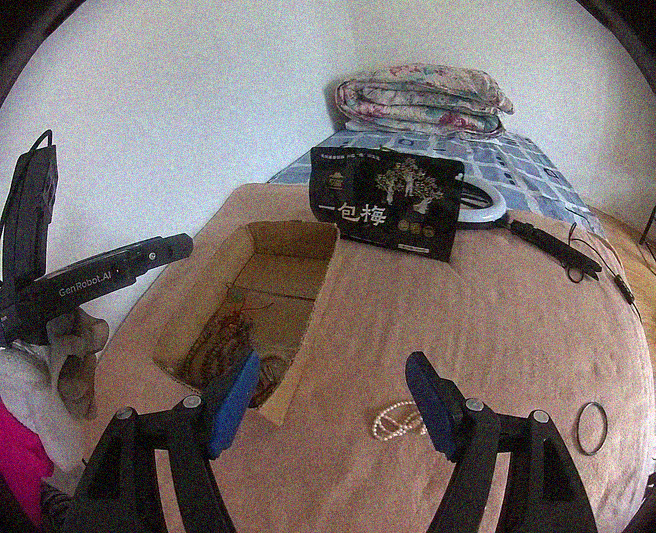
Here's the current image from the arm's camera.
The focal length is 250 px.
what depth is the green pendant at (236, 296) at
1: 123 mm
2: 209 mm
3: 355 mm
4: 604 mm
3
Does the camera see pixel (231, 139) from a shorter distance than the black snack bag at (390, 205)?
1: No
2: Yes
1
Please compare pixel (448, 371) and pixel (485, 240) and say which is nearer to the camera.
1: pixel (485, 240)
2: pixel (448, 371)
2
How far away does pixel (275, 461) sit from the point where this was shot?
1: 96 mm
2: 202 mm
2
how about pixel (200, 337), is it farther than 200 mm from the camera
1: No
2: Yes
2
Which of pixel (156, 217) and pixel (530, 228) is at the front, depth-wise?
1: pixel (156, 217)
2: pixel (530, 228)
2
